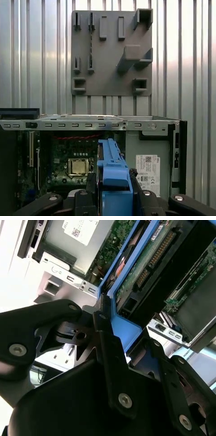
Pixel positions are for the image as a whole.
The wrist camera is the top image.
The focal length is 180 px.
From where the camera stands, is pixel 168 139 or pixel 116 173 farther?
pixel 168 139

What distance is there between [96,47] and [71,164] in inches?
11.88

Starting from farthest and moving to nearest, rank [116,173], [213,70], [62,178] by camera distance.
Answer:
1. [213,70]
2. [62,178]
3. [116,173]

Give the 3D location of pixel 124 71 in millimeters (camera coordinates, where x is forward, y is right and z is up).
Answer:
(460, 42, 93)

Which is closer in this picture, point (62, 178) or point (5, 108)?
point (5, 108)

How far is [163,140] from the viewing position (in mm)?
311

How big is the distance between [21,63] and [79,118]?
0.238 meters

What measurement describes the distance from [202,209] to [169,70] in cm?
42.2

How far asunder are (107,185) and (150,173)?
8.27 inches

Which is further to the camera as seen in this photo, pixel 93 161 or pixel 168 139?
pixel 93 161

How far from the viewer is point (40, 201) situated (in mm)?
98

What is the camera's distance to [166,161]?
31.3 centimetres

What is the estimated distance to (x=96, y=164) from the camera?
1.479 feet

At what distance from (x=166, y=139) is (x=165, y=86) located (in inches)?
8.06

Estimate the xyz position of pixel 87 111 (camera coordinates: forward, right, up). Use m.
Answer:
(0.460, -0.053, -0.010)

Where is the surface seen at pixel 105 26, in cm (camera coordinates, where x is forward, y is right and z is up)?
(44.6, -0.5, 20.3)

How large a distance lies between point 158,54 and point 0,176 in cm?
45.8

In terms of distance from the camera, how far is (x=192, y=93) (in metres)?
0.476

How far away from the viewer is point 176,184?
30.5 cm

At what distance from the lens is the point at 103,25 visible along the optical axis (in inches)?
17.53

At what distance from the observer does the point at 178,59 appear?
474 millimetres

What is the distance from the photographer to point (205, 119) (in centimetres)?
47.9

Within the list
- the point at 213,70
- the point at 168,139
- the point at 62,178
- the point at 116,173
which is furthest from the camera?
the point at 213,70
